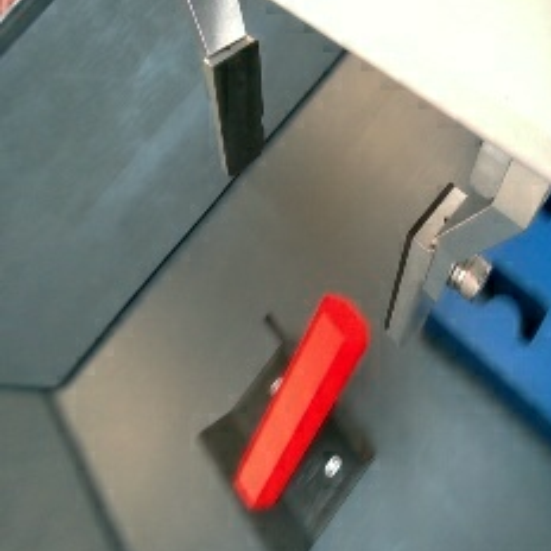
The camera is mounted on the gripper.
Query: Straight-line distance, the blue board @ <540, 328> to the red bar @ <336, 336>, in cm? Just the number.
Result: 17.2
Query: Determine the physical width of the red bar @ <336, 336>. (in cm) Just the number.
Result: 3.7
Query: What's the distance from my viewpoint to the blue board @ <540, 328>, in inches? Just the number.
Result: 11.4
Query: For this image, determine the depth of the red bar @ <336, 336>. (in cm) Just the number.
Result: 24.6
